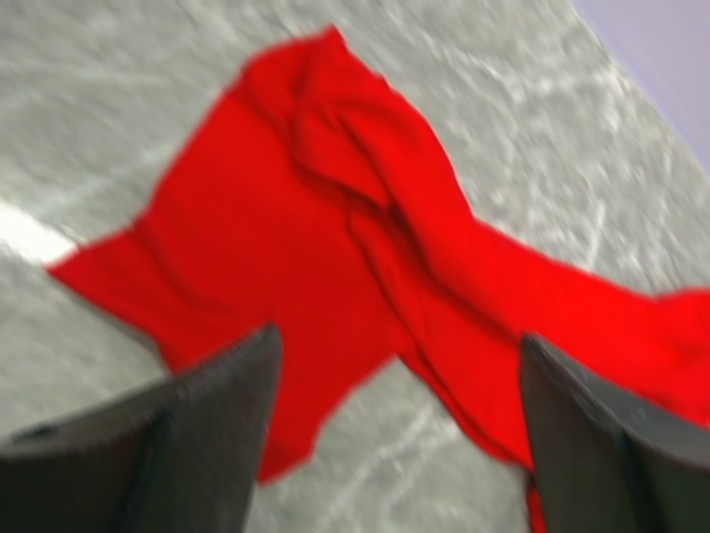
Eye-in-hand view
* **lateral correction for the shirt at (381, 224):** left
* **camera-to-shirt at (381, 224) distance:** 35 cm
